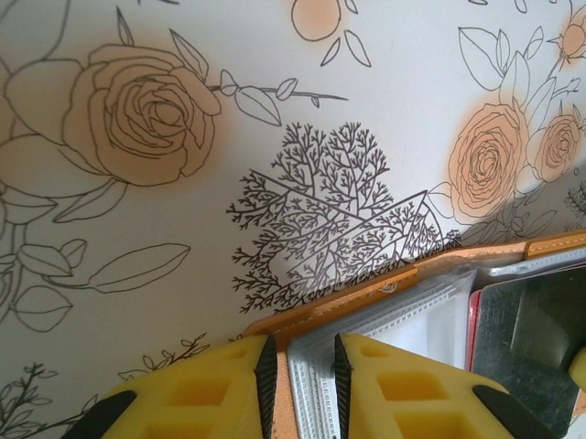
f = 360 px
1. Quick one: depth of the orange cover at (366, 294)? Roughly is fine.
11 cm
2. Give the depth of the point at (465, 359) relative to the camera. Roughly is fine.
13 cm
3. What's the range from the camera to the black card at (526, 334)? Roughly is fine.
14 cm
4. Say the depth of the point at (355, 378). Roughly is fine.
7 cm
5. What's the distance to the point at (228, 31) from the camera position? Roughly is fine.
7 cm
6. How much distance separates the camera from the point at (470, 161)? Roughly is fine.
11 cm
